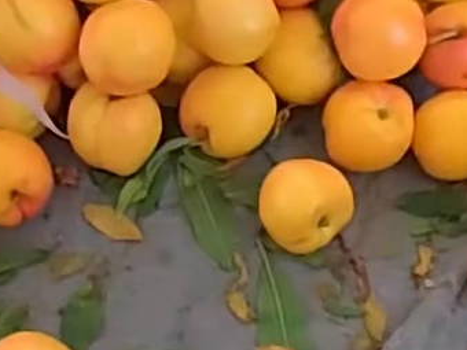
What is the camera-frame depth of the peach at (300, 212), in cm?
58.2
